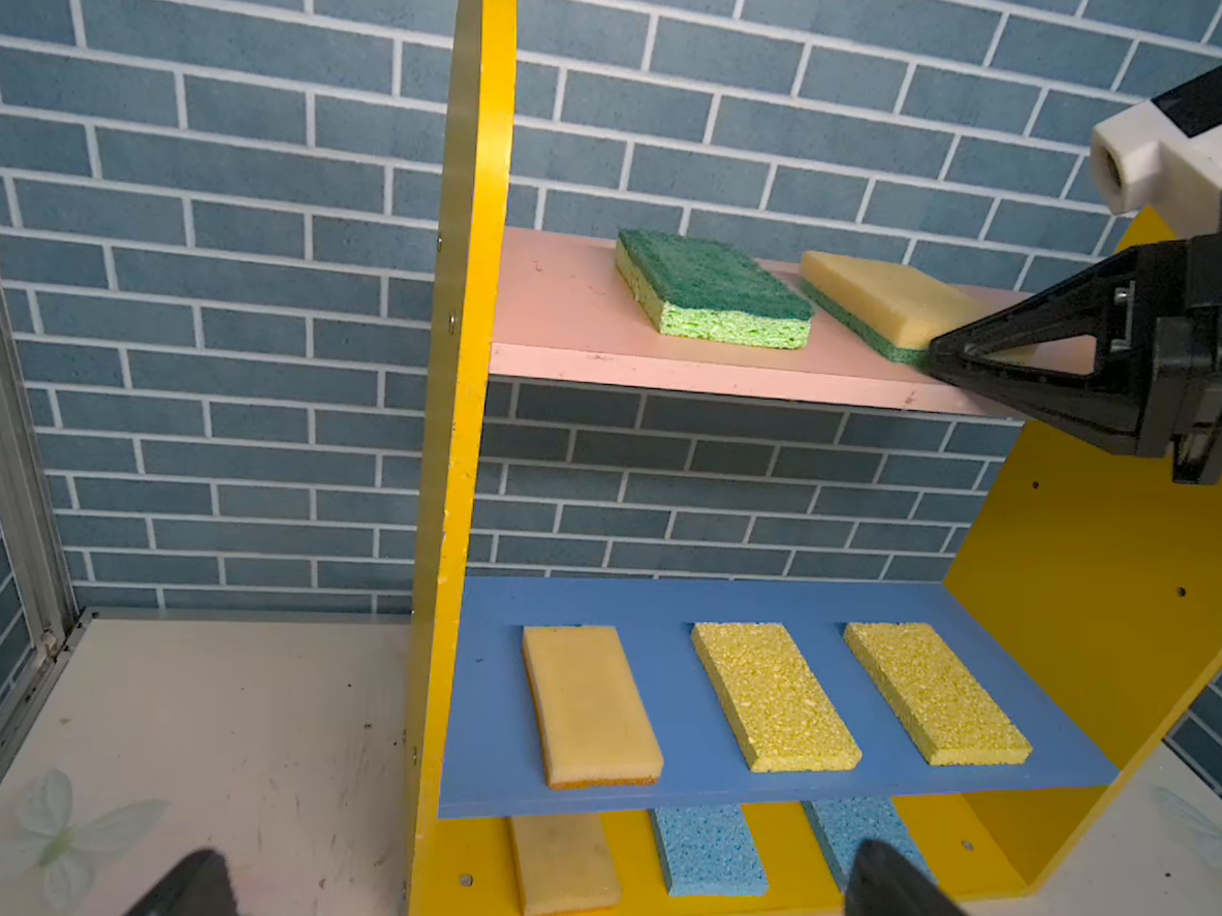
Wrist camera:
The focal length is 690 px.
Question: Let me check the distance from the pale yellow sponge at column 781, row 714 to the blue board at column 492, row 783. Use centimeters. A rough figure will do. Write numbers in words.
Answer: Twenty centimetres

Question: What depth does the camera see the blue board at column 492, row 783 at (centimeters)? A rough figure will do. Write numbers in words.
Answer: Forty-two centimetres

